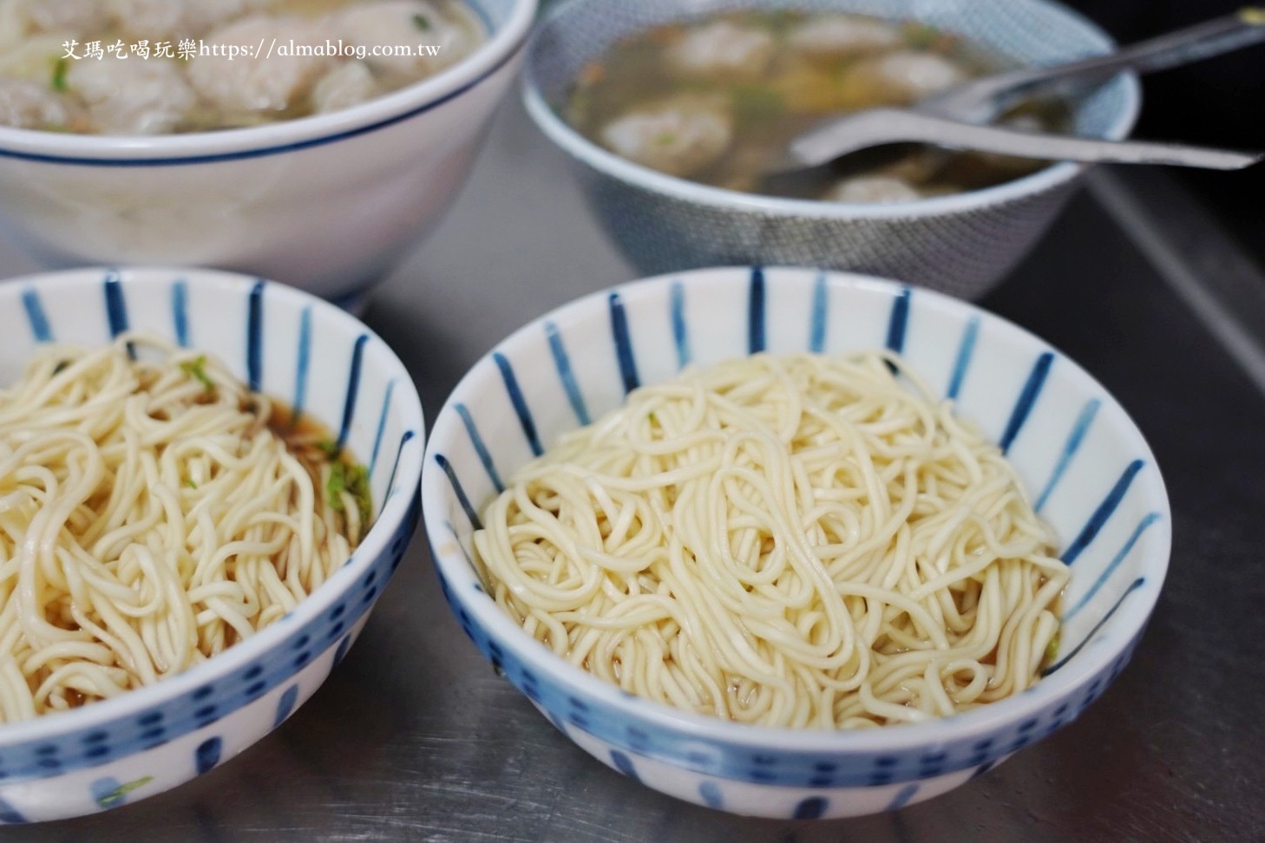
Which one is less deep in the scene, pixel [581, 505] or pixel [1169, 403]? pixel [581, 505]
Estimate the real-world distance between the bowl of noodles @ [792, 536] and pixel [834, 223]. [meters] 0.079
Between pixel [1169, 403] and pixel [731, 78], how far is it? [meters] 0.157
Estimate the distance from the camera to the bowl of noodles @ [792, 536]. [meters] 0.293
